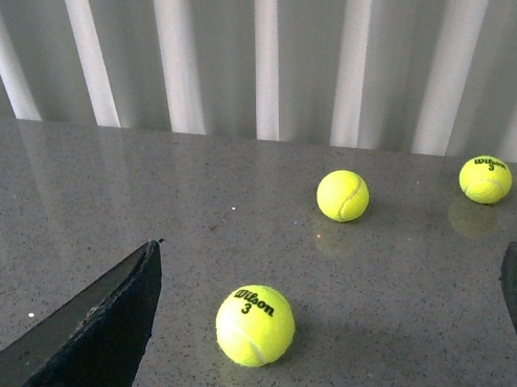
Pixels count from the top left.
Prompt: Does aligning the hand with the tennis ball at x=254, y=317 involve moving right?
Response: nope

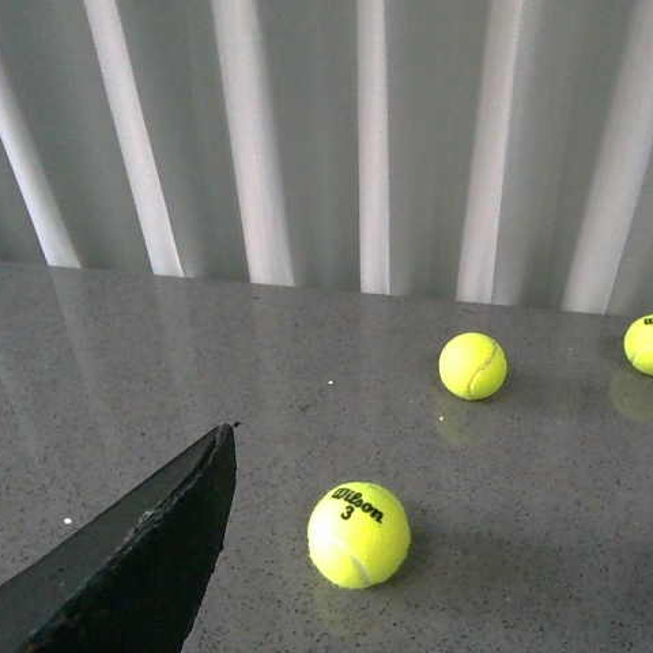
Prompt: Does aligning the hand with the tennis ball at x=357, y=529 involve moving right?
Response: nope

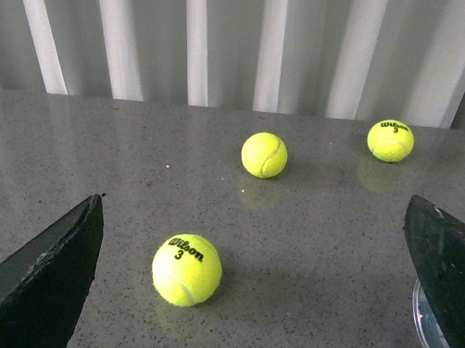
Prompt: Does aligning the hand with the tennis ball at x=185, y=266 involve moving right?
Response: nope

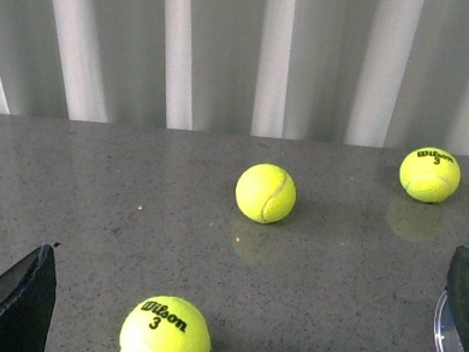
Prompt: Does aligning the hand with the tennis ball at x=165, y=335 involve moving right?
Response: nope

